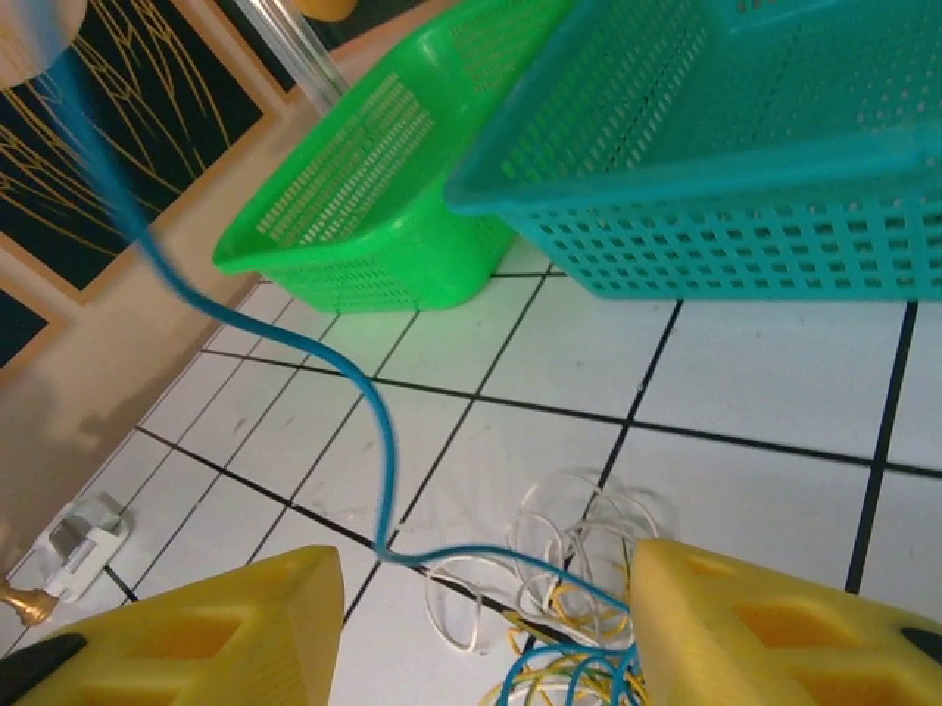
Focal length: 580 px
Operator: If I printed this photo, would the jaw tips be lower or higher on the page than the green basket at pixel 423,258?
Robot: Lower
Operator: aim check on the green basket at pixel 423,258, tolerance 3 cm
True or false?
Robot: False
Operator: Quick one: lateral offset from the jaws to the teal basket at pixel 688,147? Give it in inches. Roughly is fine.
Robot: 6 in right
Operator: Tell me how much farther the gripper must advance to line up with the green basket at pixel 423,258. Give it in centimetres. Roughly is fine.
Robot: Around 28 cm
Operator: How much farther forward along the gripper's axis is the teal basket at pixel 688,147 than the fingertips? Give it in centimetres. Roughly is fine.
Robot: Around 34 cm
